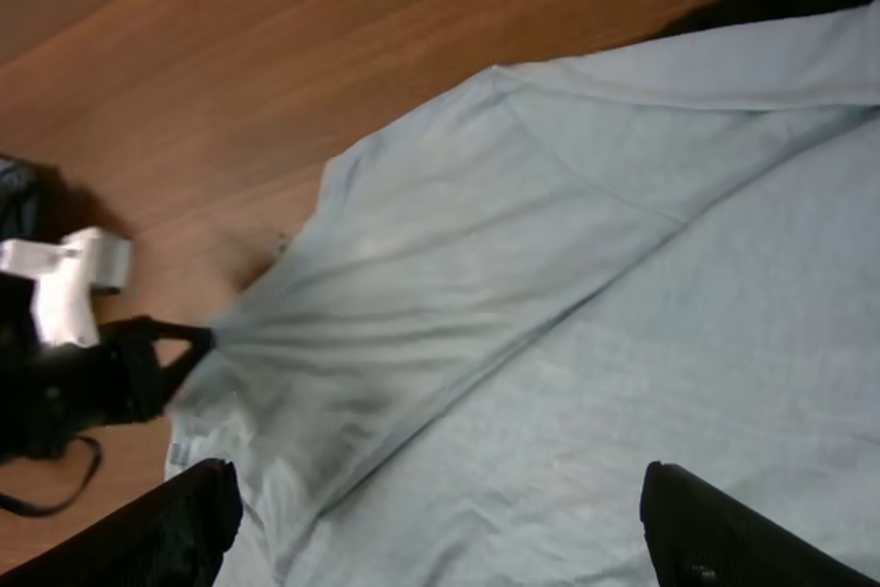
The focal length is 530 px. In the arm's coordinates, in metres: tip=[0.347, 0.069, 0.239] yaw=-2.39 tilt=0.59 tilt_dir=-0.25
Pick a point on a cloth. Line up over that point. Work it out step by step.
Cloth: pixel (577, 326)
Where the gripper would land: (578, 373)
Error right in the picture ≈ 0.000 m
Error up in the picture ≈ 0.029 m
Picture right, in the arm's axes = (cos(yaw), sin(yaw)) = (cos(-2.39), sin(-2.39)) = (-0.731, -0.683)
Picture up, in the arm's axes = (-sin(yaw), cos(yaw)) = (0.683, -0.731)
Move = error right × picture right + error up × picture up = 0.000 × (-0.731, -0.683) + 0.029 × (0.683, -0.731) = (0.020, -0.021) m
Goal = tip + move = (0.347, 0.069) + (0.020, -0.021) = (0.367, 0.048) m
Distance to move = √(0.020² + (-0.021)²) = 0.029 m
Lined up before the move (within 0.02 m)? 0.029 ≥ 0.02, so no
